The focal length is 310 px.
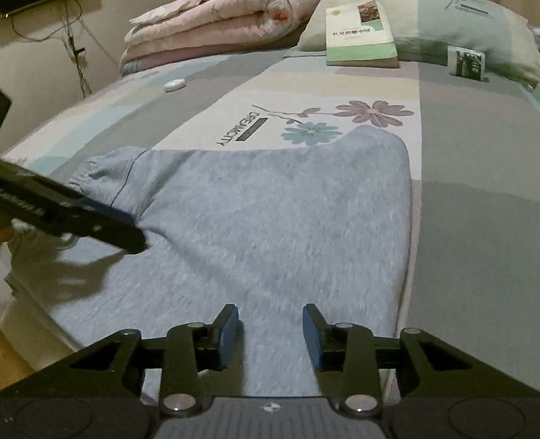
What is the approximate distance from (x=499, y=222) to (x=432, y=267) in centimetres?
8.6

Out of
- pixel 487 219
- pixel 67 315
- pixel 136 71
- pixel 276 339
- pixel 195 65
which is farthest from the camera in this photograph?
pixel 136 71

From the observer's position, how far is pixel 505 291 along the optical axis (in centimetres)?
15.1

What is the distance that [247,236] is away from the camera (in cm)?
20.5

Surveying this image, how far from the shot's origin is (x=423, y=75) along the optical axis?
1.714 feet

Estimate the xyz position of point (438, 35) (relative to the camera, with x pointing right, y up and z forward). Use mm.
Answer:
(394, 446, 554)

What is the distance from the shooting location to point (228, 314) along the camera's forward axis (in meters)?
0.121

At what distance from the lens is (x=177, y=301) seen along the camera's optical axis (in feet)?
0.535

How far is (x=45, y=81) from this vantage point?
1.289 m

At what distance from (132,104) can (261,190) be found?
599 millimetres

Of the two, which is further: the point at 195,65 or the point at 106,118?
the point at 195,65

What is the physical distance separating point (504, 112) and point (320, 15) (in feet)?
1.965

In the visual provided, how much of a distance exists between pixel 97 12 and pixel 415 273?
7.425ft

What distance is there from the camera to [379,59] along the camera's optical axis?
1.923ft

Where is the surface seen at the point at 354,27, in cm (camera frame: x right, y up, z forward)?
(20.4, 48.0, 63.5)

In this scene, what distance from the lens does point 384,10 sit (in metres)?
0.604

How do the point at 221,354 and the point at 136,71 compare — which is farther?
the point at 136,71

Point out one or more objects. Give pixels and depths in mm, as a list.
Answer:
- book (361, 36): 618 mm
- rolled pink quilt (224, 20): 910 mm
- waistband (96, 169): 284 mm
- sweatpants (274, 214): 220 mm
- small box (468, 63): 476 mm
